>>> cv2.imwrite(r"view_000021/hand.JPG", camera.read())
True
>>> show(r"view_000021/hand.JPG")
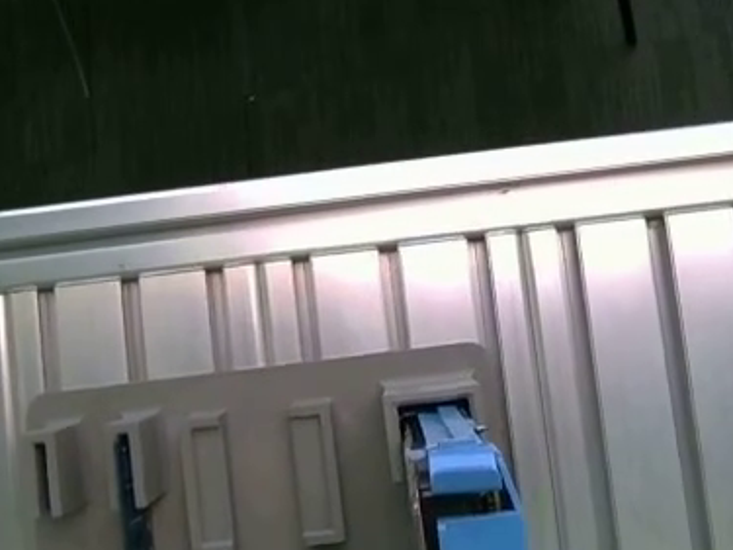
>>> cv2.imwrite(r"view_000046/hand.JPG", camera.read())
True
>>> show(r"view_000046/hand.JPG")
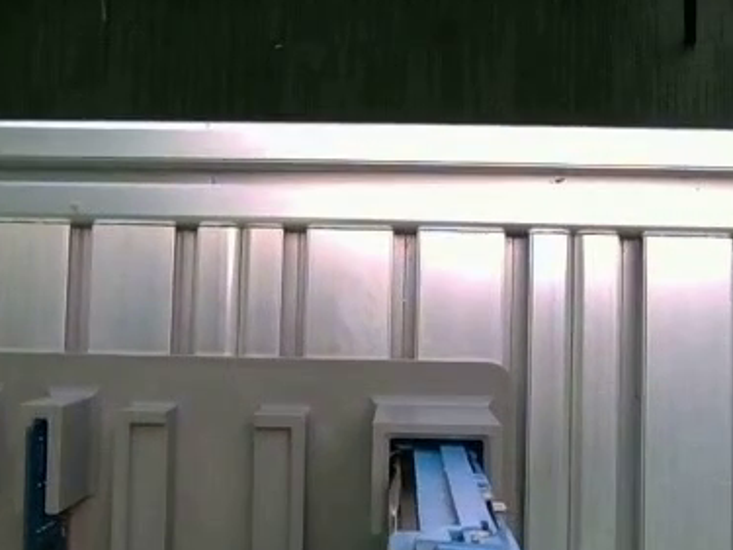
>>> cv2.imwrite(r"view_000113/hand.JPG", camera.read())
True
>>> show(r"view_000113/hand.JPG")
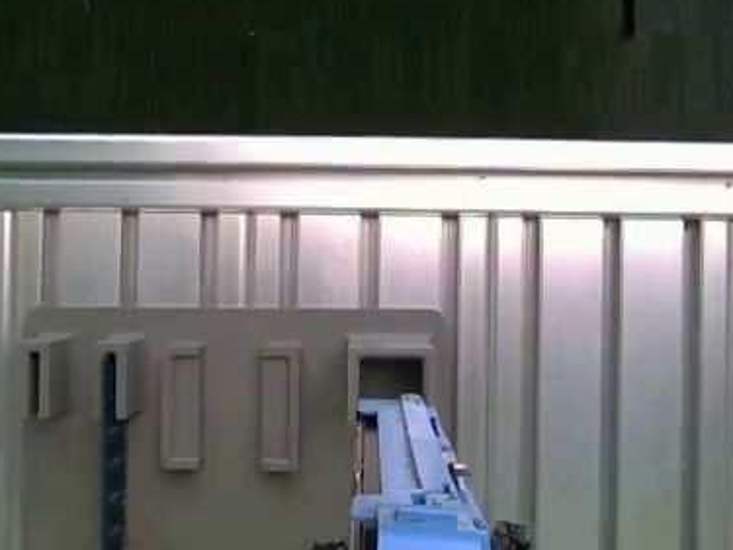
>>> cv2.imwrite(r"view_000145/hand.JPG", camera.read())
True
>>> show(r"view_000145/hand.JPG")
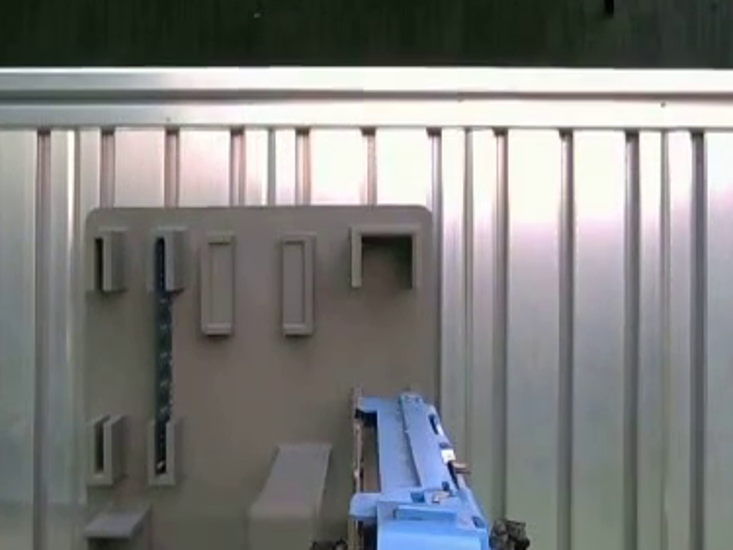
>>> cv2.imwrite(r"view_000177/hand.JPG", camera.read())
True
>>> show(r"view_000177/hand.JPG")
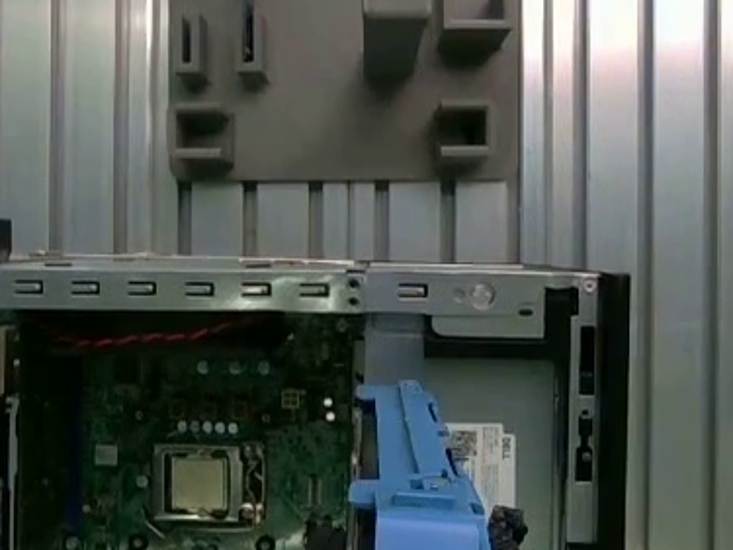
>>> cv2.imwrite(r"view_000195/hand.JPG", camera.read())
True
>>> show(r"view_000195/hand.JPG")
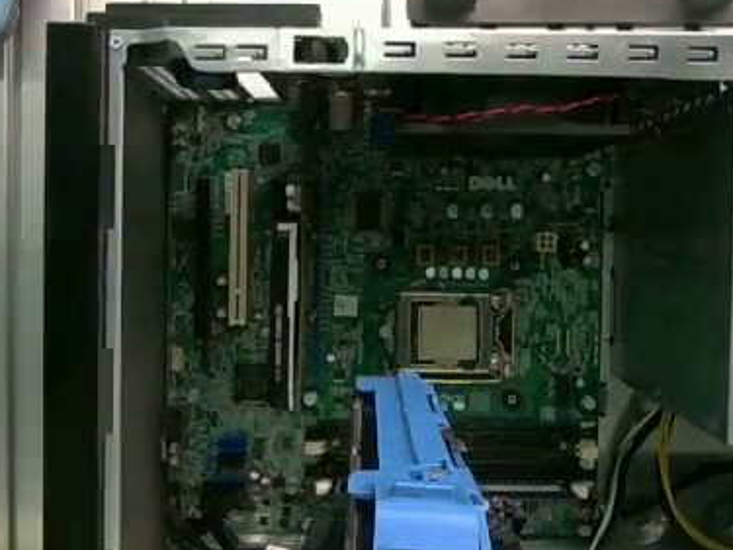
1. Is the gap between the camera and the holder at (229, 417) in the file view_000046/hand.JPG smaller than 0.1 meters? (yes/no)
no
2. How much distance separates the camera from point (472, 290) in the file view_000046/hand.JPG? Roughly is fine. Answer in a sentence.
Its depth is about 0.27 meters.
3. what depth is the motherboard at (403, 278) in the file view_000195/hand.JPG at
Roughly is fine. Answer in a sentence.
I'd say 0.44 meters.
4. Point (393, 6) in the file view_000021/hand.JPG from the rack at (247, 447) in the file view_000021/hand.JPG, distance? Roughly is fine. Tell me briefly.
Around 0.95 meters, point to point.
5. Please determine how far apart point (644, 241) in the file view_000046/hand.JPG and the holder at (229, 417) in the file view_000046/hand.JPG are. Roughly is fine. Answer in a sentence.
I'd say 0.16 meters.
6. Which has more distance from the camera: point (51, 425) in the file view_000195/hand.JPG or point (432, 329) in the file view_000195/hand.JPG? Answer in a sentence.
I think point (432, 329) in the file view_000195/hand.JPG.
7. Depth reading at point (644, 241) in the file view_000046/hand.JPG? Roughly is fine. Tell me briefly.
Roughly 0.27 meters.
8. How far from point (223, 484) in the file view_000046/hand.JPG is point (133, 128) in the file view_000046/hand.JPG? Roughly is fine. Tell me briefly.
~0.13 meters
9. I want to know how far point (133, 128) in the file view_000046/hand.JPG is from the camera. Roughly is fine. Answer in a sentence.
Point (133, 128) in the file view_000046/hand.JPG sits about 0.28 meters away.
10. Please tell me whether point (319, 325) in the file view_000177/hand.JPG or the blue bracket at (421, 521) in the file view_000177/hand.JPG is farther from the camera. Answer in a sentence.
I think point (319, 325) in the file view_000177/hand.JPG.
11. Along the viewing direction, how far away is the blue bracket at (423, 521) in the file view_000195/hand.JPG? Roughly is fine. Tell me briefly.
0.13 meters.
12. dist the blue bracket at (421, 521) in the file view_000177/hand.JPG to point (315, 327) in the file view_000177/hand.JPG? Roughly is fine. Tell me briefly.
approx 0.32 meters
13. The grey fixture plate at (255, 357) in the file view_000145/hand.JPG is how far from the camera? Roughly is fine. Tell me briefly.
Roughly 0.46 meters from the viewpoint.
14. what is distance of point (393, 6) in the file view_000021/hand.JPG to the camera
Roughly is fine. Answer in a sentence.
It's 1.15 meters away.
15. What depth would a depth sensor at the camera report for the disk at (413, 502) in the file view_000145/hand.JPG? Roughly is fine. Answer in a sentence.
That's 0.16 meters.
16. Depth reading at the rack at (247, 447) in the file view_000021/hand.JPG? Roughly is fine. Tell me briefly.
About 0.33 meters.
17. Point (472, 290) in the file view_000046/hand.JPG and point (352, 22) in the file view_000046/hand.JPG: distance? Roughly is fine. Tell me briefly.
About 0.87 meters.
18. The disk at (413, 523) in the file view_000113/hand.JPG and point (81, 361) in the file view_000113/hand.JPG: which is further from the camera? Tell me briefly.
Probably point (81, 361) in the file view_000113/hand.JPG.
